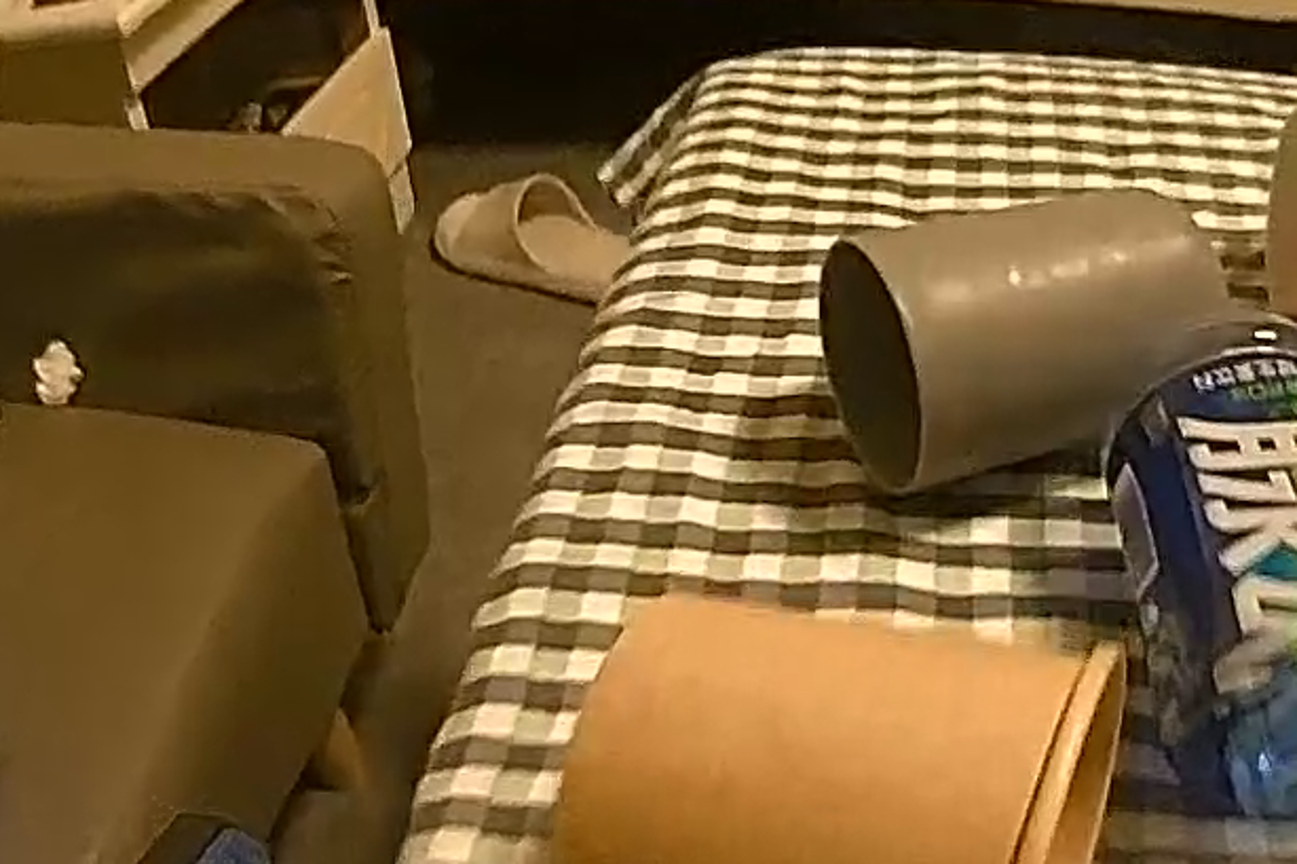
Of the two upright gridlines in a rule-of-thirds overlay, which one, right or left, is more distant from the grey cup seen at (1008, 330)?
left
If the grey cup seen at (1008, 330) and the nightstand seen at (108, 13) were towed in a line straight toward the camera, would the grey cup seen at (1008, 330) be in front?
yes
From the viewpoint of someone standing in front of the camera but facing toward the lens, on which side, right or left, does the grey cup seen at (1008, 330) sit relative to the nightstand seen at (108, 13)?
left
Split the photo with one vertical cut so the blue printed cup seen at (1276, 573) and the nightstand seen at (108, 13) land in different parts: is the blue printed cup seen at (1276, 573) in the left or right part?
right
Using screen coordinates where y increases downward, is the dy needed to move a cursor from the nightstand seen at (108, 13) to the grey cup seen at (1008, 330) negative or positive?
positive
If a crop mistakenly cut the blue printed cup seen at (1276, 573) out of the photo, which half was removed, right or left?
right
